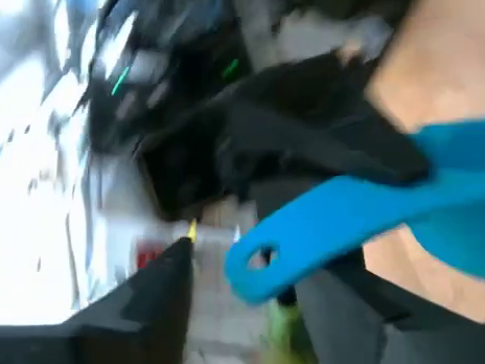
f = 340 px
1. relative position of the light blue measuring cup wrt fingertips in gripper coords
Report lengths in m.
0.027 m to the right, 0.017 m up, 0.005 m back.
